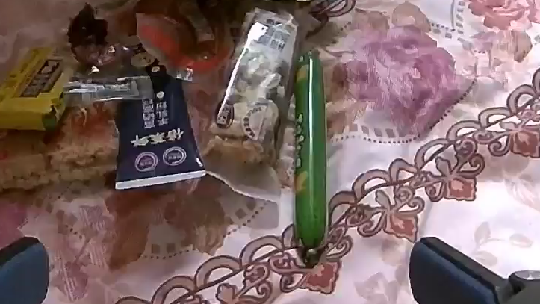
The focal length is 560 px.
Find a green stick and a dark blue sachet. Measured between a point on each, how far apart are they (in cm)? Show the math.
Green stick: pixel (309, 154), depth ≈ 30.9 cm
Dark blue sachet: pixel (156, 143), depth ≈ 30.0 cm
Offset across the image ≈ 8.4 cm
Depth offset = 30.9 - 30.0 = 0.9 cm
Distance = sqrt(offset across the image^2 + depth offset^2) = sqrt(8.4^2 + 0.9^2) = 8.4 cm
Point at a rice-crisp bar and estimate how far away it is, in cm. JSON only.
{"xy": [44, 161], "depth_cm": 31.1}
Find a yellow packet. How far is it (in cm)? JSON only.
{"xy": [25, 92], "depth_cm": 32.5}
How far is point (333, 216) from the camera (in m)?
0.286
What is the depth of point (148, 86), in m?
0.340
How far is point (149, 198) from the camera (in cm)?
30.9
